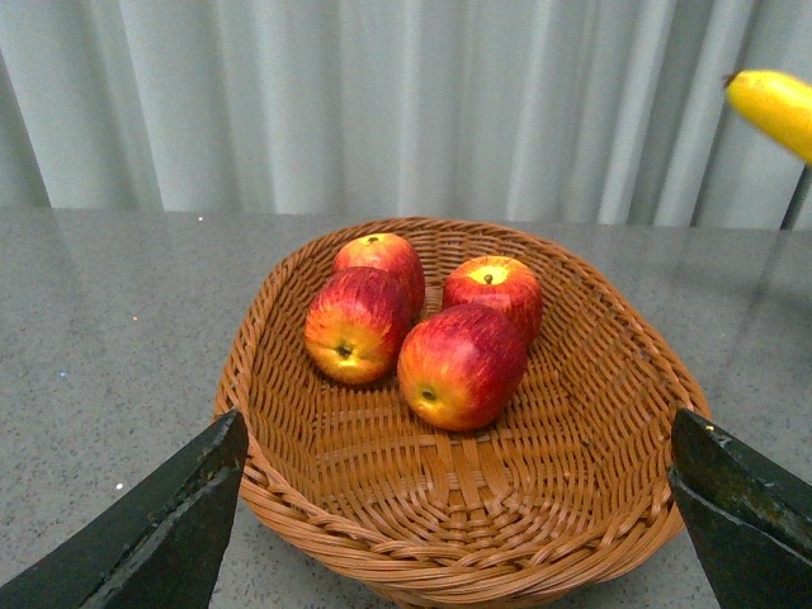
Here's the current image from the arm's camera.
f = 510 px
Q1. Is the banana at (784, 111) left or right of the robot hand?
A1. Right.

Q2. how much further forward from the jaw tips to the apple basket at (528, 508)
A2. 9.0 centimetres.

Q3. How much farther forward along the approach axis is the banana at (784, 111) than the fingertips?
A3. 28.3 centimetres.

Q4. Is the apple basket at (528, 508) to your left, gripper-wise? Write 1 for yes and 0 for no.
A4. 0

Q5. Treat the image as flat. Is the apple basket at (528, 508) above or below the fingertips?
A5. Below.

